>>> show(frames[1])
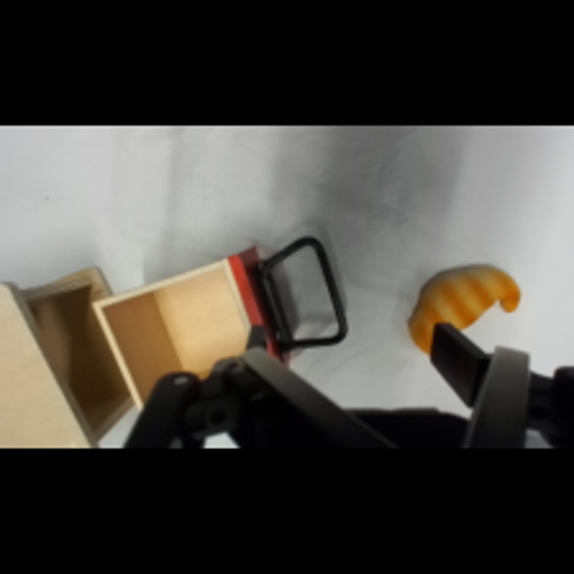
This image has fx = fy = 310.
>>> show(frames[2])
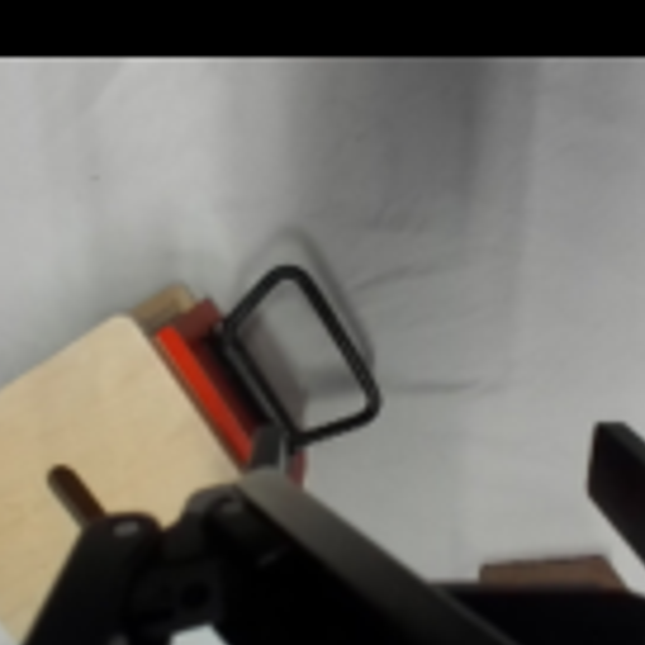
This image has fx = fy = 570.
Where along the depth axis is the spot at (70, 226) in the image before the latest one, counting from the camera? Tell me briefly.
319 millimeters or so.

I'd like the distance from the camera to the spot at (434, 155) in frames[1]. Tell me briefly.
That's 293 millimeters.

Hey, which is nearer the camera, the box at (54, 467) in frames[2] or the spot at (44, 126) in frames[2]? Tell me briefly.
The box at (54, 467) in frames[2] is nearer the lens.

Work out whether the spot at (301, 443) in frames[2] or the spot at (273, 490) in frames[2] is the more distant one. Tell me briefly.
The spot at (301, 443) in frames[2], I'd say.

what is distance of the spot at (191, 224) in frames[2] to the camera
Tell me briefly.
Around 364 millimeters.

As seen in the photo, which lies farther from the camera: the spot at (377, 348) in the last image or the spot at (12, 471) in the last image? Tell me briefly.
It would be the spot at (377, 348) in the last image.

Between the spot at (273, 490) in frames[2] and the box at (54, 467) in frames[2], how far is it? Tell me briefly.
Around 221 millimeters.

